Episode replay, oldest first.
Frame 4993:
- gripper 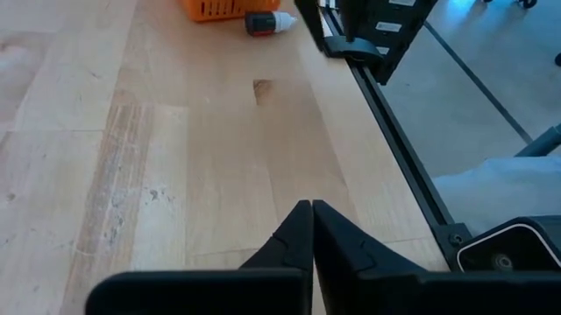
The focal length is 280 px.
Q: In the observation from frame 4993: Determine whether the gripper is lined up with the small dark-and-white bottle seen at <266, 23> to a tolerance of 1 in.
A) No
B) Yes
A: A) No
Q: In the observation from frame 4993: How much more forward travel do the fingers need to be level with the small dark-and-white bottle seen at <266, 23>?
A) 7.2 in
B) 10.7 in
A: A) 7.2 in
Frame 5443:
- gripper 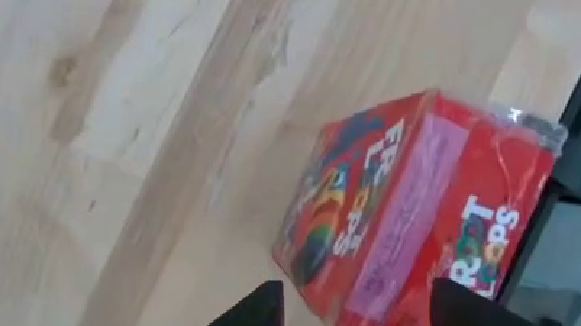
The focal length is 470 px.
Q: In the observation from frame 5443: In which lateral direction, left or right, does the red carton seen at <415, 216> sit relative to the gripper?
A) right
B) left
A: A) right
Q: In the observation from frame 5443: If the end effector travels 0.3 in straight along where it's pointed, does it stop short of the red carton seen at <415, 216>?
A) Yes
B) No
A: A) Yes
